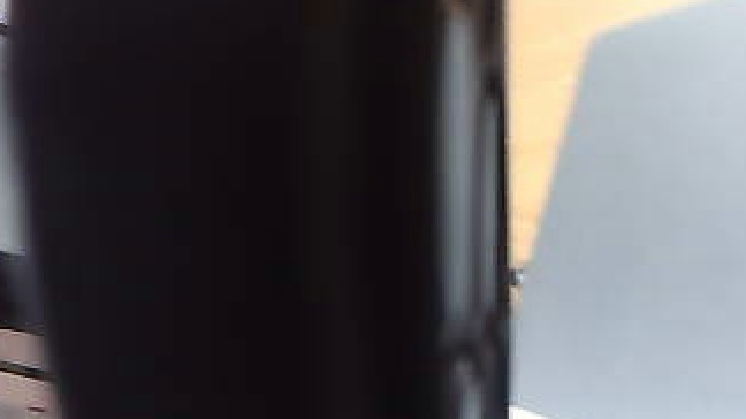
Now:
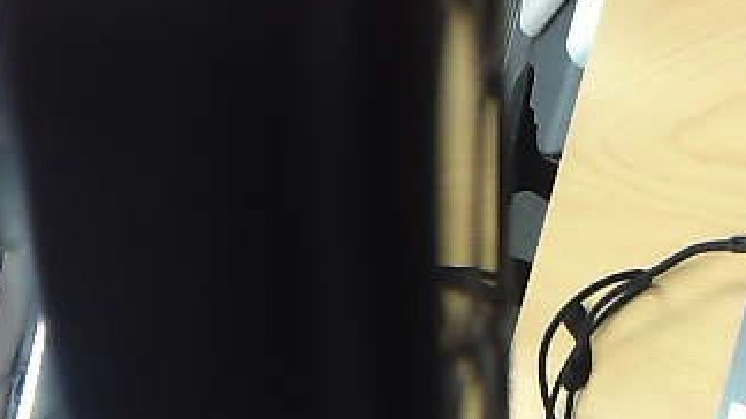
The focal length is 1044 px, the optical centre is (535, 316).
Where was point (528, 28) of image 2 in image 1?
hidden
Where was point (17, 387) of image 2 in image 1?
out of view
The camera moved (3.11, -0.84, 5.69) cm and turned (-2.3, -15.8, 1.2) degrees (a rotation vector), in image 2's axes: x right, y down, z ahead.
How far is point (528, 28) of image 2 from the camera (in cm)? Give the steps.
Same point in image 1: hidden, so can't triangulate
Depth: about 360.7 cm
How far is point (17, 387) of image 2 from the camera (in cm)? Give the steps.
Same point in image 1: out of view, so can't triangulate
Depth: about 467.9 cm
